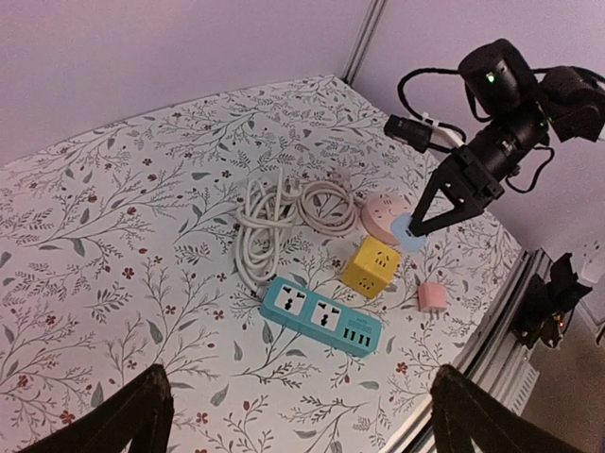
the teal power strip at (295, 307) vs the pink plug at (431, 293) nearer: the teal power strip
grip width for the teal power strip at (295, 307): 5.4 centimeters
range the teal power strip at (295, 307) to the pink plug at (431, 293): 22.2 centimeters
